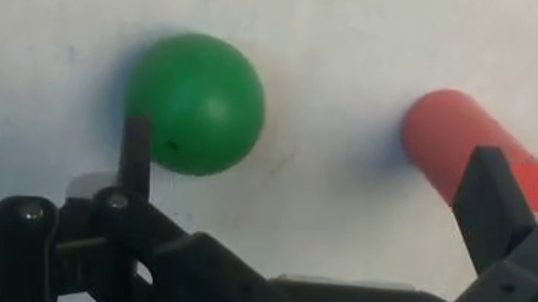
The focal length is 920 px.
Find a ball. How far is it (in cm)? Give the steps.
Pixel: (197, 103)
Edges: (157, 41), (235, 163)
Span in the image = sqrt((235 - 157)^2 + (163 - 41)^2) = 145 px
Real span: about 4.3 cm
Depth = focal length * real span / span in the image = 920 * 4.3 / 145 = 27.3 cm
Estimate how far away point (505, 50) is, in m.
0.311
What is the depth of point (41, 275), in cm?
16.3
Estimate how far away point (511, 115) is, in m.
0.324
